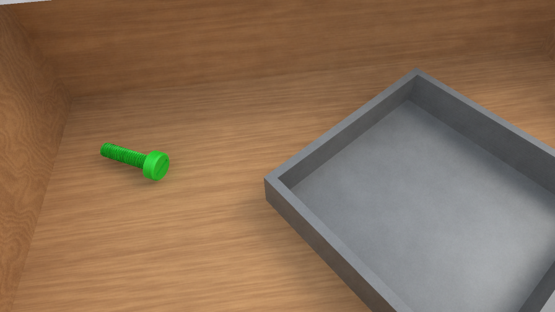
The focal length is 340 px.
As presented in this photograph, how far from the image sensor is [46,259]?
24.0 centimetres

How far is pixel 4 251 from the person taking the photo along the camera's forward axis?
0.221 metres

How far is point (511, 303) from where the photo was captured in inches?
8.45

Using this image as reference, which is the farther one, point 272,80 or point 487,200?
point 272,80

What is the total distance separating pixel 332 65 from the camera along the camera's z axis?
34.6 cm

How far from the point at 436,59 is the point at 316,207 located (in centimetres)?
21.8

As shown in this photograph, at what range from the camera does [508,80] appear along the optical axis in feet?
1.099

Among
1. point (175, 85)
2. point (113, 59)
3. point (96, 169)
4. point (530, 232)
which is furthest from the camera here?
point (175, 85)

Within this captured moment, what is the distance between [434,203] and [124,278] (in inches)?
8.89

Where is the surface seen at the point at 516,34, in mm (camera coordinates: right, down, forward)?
(240, -122, 346)

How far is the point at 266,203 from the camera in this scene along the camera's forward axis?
0.861ft

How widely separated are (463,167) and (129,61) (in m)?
0.299

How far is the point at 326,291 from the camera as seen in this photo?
0.224 meters

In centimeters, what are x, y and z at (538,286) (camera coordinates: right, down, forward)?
(16.4, 8.2, 21.6)

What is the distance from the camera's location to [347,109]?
0.317 m

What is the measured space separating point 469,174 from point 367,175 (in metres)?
0.080

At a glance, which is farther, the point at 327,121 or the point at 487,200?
the point at 327,121
